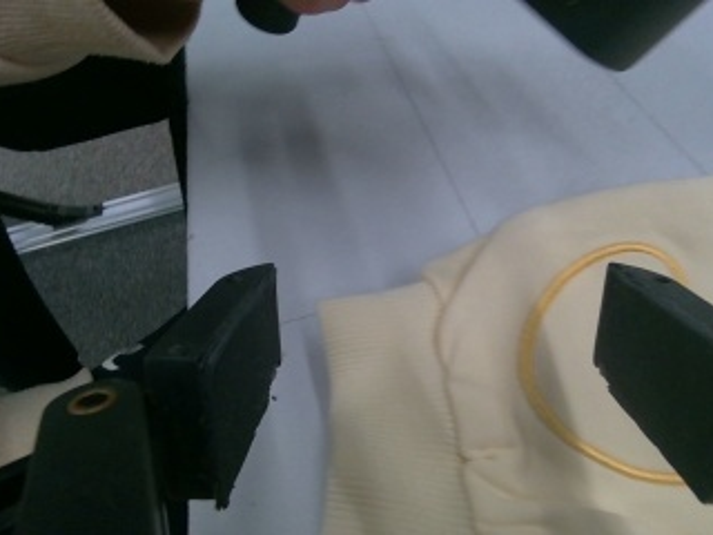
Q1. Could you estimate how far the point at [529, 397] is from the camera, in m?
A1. It's 0.116 meters away.

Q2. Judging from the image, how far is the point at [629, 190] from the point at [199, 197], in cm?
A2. They're about 16.4 centimeters apart.

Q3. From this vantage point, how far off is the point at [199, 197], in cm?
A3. Estimated at 21.0 centimeters.

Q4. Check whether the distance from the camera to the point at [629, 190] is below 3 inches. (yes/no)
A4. no

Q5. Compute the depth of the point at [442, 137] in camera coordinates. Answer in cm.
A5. It's roughly 21.0 centimeters from the lens.

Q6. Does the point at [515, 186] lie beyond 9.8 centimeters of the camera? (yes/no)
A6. yes

